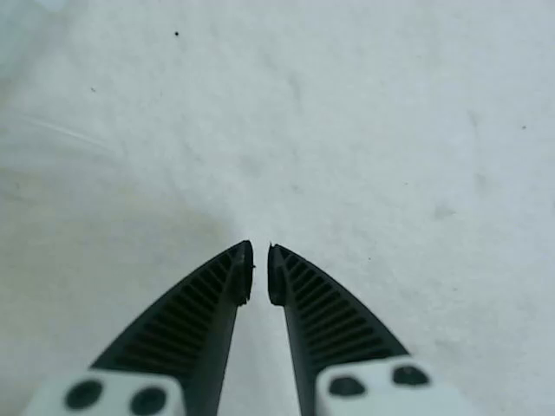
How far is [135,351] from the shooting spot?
0.09 metres

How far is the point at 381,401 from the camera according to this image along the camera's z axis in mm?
73

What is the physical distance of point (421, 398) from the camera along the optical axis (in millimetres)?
74

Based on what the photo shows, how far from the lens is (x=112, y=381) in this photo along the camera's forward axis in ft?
0.24

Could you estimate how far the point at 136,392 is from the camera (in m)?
0.07

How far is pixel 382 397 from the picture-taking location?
74 mm
